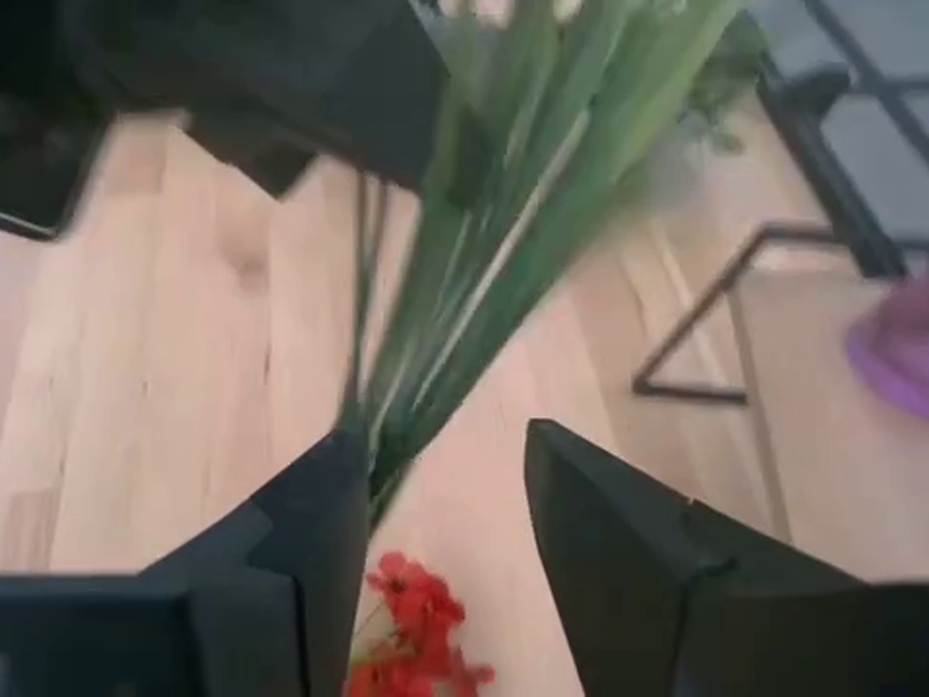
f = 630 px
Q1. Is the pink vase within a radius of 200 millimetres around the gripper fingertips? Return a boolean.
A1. False

